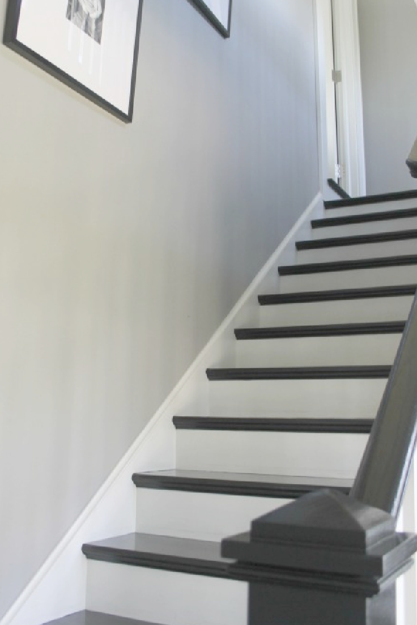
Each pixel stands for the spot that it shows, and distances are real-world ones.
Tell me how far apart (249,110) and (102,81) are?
51.7 inches

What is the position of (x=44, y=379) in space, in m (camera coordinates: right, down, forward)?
(-0.45, 0.18, 1.80)

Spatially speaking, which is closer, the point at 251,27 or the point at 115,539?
the point at 115,539

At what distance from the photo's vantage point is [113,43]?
209cm

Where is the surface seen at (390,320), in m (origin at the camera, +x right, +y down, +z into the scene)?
(0.77, 0.03, 2.79)

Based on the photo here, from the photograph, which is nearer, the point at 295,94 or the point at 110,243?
the point at 110,243

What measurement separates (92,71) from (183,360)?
1100 millimetres

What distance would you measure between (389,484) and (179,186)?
1.87m

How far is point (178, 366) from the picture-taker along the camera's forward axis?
96.7 inches

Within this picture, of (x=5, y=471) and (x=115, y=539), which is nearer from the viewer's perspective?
(x=5, y=471)

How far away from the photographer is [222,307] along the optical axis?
2815mm

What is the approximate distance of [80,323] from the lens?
6.39 ft

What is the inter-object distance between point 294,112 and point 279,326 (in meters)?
1.56

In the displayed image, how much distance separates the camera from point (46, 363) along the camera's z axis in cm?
181

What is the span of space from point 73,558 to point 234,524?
46cm

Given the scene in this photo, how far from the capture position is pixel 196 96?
2680mm

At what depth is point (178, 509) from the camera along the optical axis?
6.68 ft

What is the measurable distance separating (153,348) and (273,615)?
1.68m

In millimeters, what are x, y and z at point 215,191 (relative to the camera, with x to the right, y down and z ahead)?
(28, -527, 2807)

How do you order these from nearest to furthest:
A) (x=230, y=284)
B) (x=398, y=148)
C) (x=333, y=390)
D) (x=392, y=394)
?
(x=392, y=394)
(x=333, y=390)
(x=230, y=284)
(x=398, y=148)

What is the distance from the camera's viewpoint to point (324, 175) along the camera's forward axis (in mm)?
4191

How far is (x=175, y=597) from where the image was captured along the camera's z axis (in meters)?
1.74

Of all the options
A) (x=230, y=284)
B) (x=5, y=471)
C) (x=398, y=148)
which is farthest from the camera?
(x=398, y=148)
